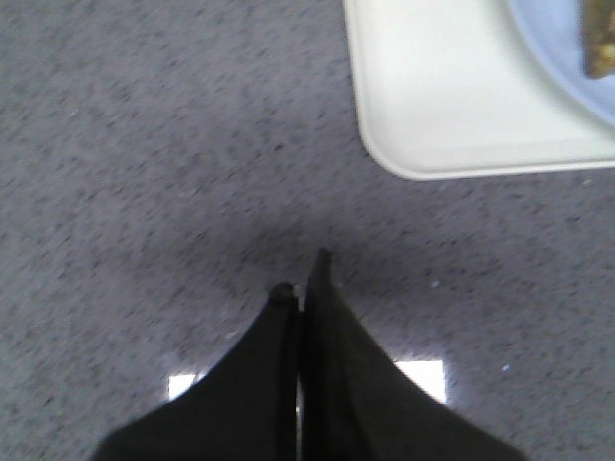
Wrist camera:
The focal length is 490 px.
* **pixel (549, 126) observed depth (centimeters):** 27.5
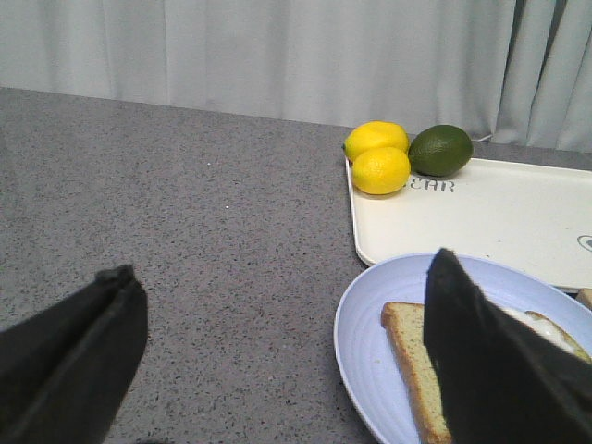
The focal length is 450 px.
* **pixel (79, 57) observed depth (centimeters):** 70.0
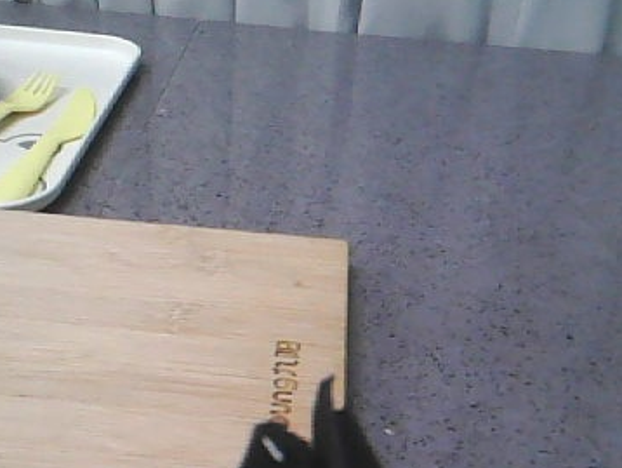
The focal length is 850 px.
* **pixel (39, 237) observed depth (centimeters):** 40.4
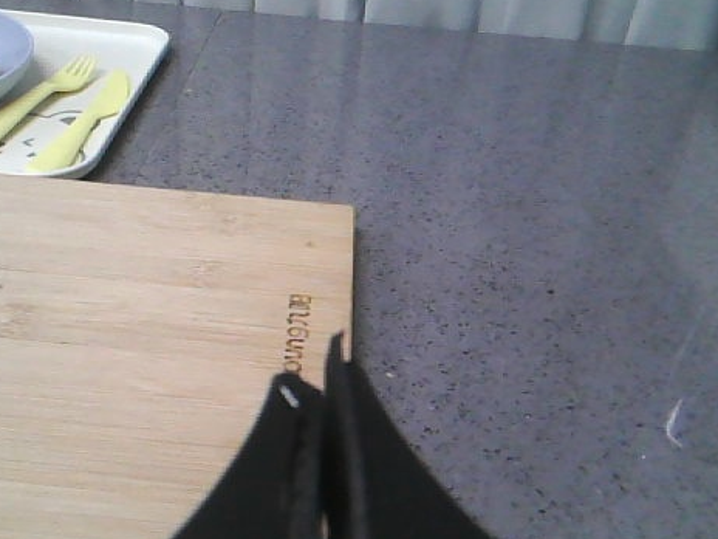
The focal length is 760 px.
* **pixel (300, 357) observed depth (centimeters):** 32.0
